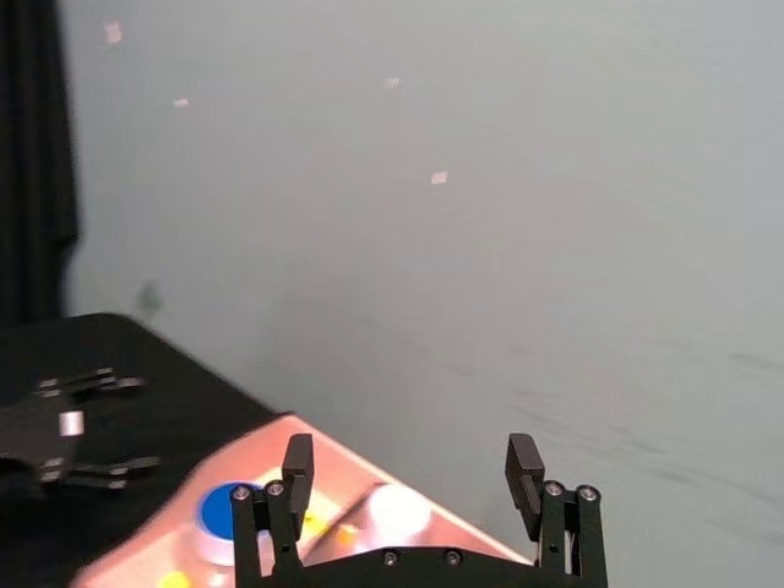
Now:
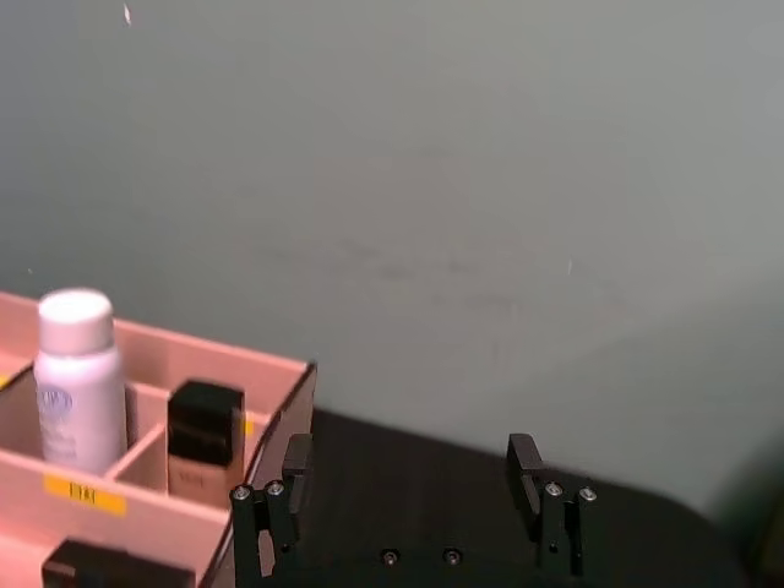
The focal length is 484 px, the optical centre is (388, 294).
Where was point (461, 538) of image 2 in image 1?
out of view
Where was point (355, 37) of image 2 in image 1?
[677, 228]
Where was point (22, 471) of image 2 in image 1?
out of view
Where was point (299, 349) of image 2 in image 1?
hidden
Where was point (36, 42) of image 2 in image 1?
[356, 188]
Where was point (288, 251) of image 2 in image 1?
[547, 417]
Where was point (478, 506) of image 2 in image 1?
out of view
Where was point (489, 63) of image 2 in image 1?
out of view
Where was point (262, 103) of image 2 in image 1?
[554, 273]
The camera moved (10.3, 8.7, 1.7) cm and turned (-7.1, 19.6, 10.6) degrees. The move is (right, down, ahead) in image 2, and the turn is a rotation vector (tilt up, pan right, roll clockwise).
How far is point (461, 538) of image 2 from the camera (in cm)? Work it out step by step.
In image 1: out of view, so can't triangulate
Depth ≈ 38.5 cm
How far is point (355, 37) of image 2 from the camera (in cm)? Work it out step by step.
In image 1: (677, 228)
Lens distortion: small
Without the rotation = (677, 228) rotated by (7.1, -19.6, -10.6) degrees = (470, 144)
Disparity in x = 470 - 355 = 115 px
Pixels from centre = 470 - 388 = 82 px
Depth = (focal length · move right - pixels from centre · move ahead) / disparity = (484 · 10.3 - 82 · 1.7) / 115 = (4985.2 - 139.4) / 115 = 4845.8 / 115 = 42.1 cm
